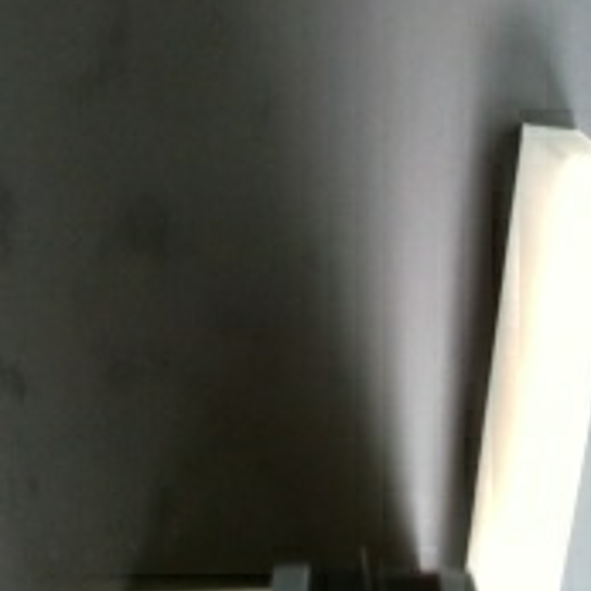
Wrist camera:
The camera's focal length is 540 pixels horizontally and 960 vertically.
* **depth reading for the spot at 527,5:** 0.17 m.
* **depth reading for the long white slab at 555,353:** 0.17 m.
* **depth reading for the spot at 100,534:** 0.20 m.
